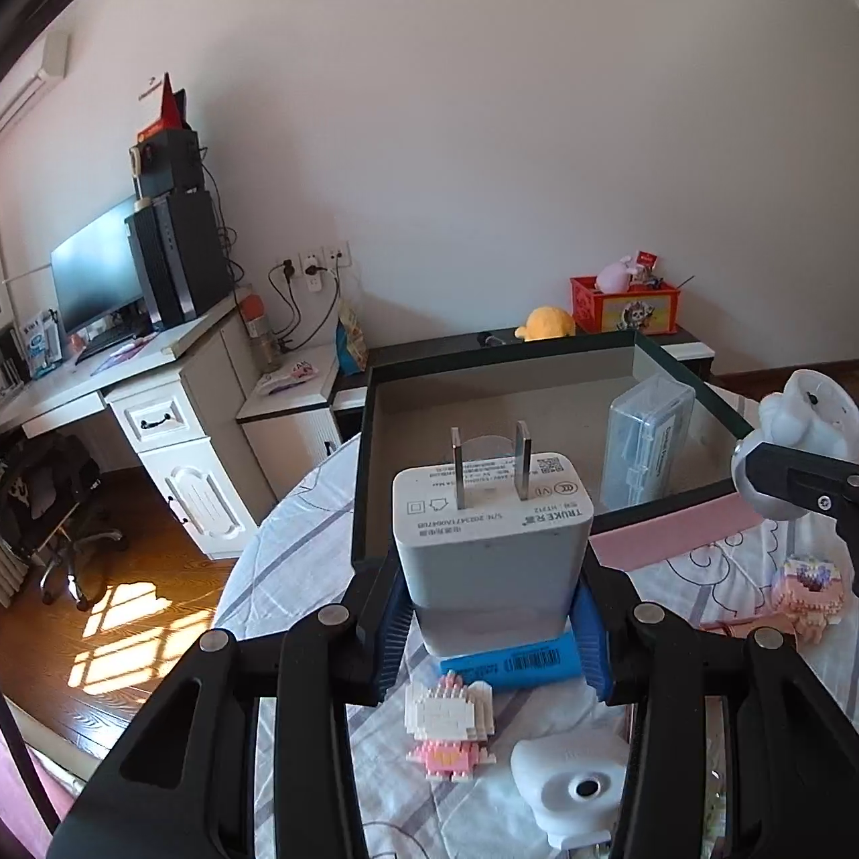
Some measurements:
> Does the white square plug-in charger measure narrower than 6.3 cm?
yes
> in the photo, does the barcode have to go down or up to get to the white square plug-in charger?
up
> In comparison to the white square plug-in charger, how is the barcode placed relative to the camera: farther or closer?
farther
